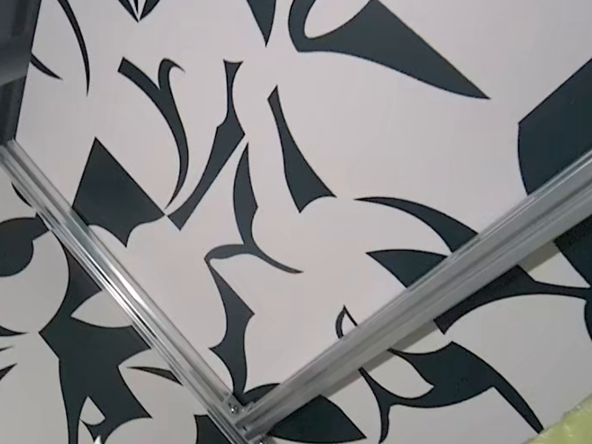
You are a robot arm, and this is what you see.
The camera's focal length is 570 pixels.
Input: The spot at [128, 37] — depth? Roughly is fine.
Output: around 0.65 m
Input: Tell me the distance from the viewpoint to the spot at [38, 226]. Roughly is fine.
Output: around 0.78 m
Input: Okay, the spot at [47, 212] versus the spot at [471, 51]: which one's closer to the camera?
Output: the spot at [471, 51]
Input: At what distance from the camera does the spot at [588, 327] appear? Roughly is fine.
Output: around 0.54 m
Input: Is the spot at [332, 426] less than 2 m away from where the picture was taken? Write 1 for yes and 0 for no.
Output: 1
